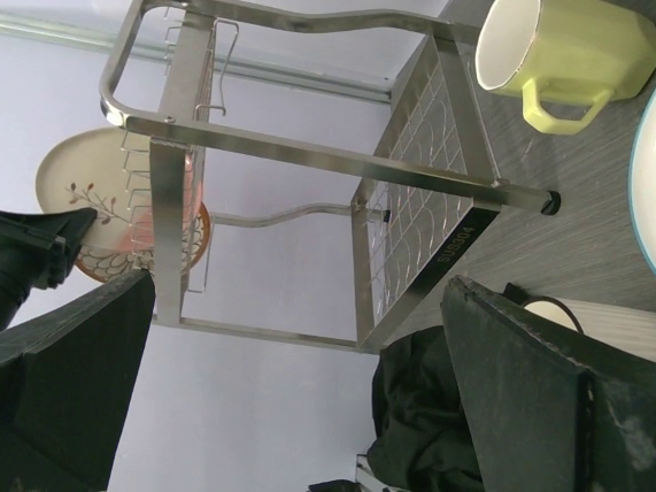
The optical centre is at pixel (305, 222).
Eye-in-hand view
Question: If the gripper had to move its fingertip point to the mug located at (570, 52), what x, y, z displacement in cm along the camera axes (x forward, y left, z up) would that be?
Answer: (18.8, -18.4, 13.5)

